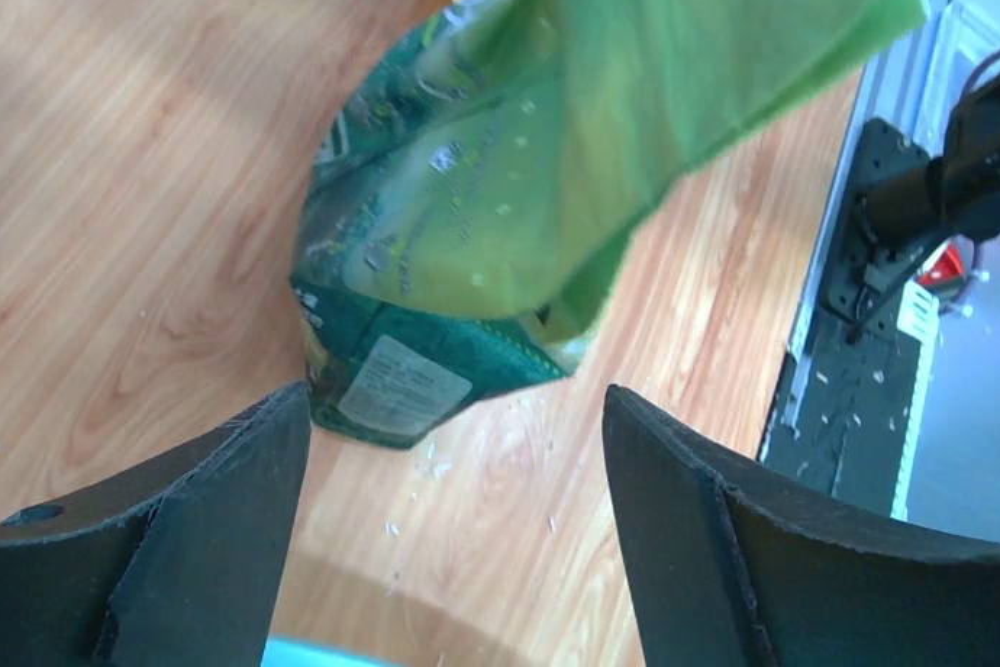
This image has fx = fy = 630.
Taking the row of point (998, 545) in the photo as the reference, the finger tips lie above it.
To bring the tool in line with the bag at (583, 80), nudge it right.
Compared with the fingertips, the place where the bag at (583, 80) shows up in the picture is higher.
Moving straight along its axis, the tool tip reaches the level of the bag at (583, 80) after 0.05 metres.
